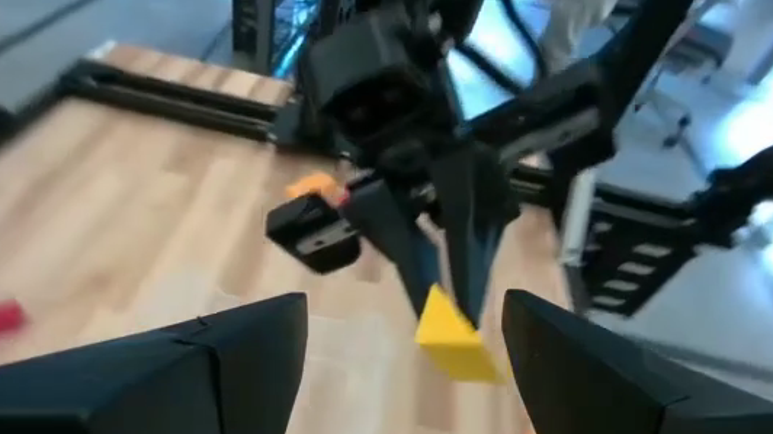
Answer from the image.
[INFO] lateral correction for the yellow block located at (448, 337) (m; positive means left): -0.024
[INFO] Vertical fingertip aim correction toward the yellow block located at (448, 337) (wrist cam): down
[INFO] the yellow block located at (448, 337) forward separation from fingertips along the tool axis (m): 0.062
